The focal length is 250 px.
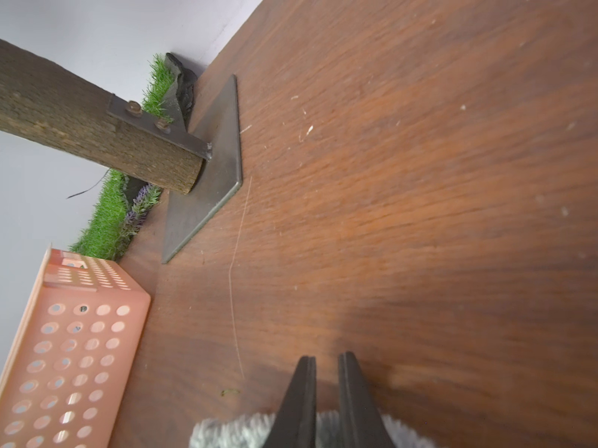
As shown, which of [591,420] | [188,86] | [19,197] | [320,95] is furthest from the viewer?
[19,197]

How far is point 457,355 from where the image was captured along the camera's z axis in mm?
76

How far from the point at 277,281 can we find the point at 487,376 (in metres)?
0.103

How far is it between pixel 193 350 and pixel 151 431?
7.8 cm

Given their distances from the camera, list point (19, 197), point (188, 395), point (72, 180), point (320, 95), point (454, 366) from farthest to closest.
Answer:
point (72, 180) > point (19, 197) > point (188, 395) > point (320, 95) > point (454, 366)

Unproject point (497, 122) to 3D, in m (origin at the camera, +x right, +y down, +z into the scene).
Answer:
(0.070, -0.033, 0.084)

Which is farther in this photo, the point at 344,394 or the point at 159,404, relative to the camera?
the point at 159,404

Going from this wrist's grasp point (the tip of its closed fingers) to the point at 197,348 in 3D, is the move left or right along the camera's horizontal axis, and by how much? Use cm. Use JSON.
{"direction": "left", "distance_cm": 8.2}

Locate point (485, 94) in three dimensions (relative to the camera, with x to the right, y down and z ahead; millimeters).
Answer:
(69, -45, 89)

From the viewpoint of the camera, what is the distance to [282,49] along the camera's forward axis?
21.3cm

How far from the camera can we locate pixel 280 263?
0.148 meters

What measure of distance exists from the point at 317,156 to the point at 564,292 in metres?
0.118

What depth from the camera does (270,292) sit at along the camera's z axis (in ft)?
0.487

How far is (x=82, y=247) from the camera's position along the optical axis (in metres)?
0.615

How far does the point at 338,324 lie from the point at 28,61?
265 mm

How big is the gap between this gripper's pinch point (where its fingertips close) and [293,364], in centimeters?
3.3

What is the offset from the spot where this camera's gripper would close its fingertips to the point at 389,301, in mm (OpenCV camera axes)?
(28, -23, 2)

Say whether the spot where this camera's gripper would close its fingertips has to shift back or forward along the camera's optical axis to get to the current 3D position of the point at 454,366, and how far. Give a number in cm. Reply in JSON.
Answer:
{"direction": "back", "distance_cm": 1.8}

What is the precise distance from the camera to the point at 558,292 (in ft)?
0.208

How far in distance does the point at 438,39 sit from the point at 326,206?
8.7 cm

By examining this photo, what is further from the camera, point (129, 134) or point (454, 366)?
point (129, 134)

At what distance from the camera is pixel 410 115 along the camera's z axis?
10.9 cm

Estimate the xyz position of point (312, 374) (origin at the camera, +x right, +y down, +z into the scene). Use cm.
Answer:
(0.5, 4.7, 8.3)

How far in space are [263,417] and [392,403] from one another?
0.225 feet

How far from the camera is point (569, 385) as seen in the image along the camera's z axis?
58 mm

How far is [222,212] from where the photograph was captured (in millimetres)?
218
